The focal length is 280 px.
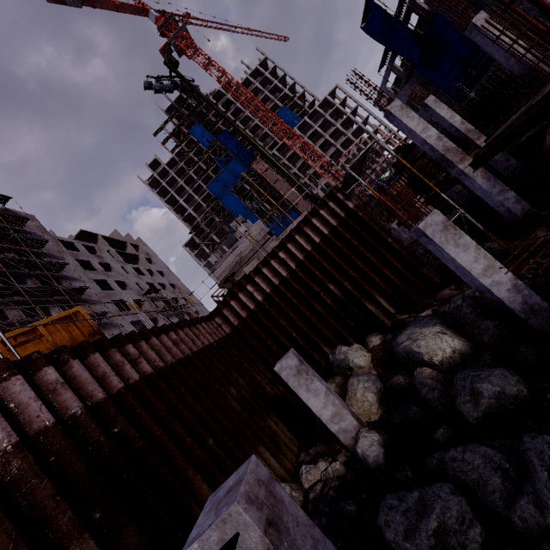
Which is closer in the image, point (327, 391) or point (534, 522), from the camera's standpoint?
point (534, 522)

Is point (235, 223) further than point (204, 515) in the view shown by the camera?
Yes

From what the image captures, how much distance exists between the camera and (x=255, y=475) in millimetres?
2359

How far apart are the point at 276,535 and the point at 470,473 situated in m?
4.14

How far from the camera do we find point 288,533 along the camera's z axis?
2133mm

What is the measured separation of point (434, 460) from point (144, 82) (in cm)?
1913

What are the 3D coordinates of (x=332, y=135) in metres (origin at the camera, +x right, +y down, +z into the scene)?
(15.56, -38.02, 74.88)

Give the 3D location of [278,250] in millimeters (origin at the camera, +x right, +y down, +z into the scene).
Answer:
(167, -1056, 11852)

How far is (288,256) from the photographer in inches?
468

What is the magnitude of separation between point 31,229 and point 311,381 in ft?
146

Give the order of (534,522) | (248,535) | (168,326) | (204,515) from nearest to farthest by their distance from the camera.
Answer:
(248,535) < (204,515) < (534,522) < (168,326)

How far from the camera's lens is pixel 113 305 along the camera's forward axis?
3659 centimetres

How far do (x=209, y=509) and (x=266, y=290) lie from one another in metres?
9.57

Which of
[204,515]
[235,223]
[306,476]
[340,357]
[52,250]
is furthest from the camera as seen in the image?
[52,250]

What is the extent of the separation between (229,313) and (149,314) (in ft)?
114

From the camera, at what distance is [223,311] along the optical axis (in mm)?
12008

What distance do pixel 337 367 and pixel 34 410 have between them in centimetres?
796

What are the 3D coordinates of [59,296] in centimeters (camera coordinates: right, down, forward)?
(-2359, 240, 3014)

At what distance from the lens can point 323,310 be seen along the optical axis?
37.6 ft

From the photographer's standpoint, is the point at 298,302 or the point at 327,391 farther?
the point at 298,302

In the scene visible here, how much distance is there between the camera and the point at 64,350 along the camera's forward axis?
4.99 metres

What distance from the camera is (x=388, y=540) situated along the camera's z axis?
161 inches

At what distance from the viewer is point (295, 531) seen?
2203 millimetres
